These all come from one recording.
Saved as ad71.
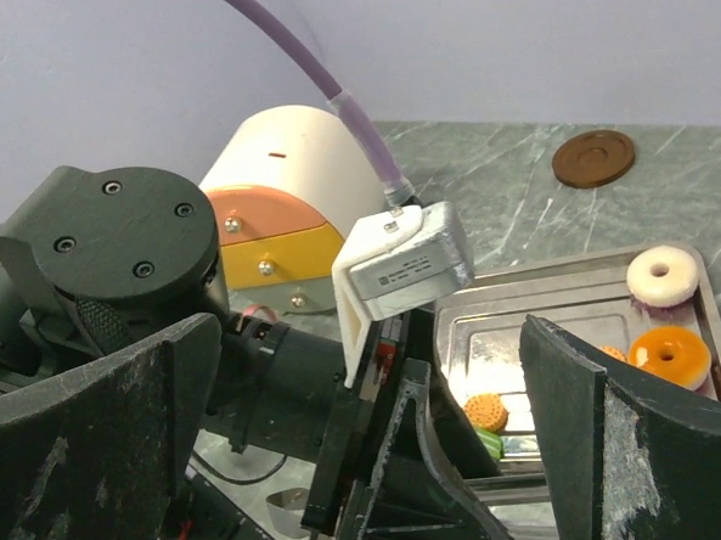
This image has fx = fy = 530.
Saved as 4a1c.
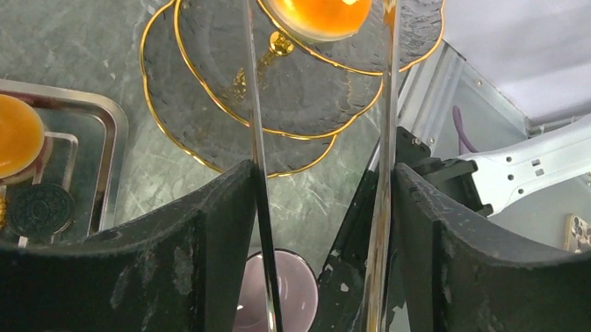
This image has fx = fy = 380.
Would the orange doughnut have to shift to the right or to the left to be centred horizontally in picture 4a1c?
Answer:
right
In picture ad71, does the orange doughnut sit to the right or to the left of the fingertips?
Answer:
right
